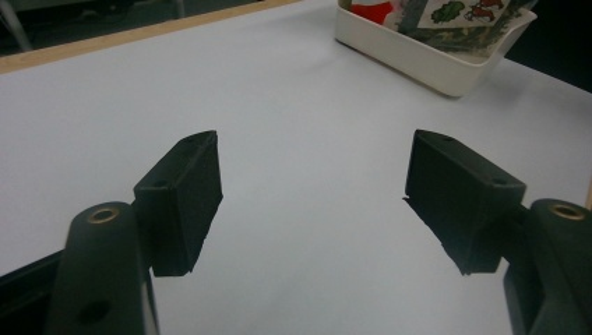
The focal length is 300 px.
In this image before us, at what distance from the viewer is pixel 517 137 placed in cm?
35.6

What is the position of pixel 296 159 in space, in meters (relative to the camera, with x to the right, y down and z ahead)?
(0.001, -0.007, 0.277)

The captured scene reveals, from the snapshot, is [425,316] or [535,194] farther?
[535,194]

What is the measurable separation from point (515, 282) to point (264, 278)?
15.2 centimetres

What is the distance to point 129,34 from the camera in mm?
419

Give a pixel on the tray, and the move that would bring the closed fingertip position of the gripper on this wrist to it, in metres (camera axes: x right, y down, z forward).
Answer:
(426,59), offset (0.160, -0.132, 0.272)

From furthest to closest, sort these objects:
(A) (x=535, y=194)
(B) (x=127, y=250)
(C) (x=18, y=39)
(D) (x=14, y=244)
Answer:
(C) (x=18, y=39) → (A) (x=535, y=194) → (D) (x=14, y=244) → (B) (x=127, y=250)

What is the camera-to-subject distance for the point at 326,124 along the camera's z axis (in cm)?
32.0

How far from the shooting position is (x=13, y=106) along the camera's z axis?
274mm

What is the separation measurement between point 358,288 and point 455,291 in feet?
0.235

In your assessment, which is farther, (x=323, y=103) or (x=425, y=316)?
(x=323, y=103)

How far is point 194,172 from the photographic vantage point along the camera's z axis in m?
0.084

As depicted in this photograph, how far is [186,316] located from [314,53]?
36.9 centimetres

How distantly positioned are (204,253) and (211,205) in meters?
0.119

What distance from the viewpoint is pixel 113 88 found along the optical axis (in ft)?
1.026

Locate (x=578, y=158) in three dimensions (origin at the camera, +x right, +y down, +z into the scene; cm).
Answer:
(32.4, -1.1, 34.4)

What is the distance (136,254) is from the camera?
0.061 m

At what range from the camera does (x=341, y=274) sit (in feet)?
0.676
